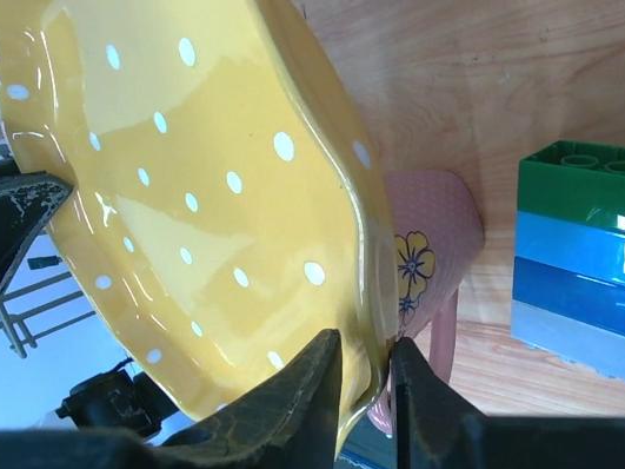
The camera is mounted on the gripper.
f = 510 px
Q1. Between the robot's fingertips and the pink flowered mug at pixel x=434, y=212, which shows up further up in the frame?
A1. the pink flowered mug at pixel x=434, y=212

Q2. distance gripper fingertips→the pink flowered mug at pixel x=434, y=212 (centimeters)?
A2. 7.8 cm

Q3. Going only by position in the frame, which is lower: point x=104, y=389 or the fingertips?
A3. point x=104, y=389

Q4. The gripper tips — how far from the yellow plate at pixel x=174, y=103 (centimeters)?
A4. 9.8 cm

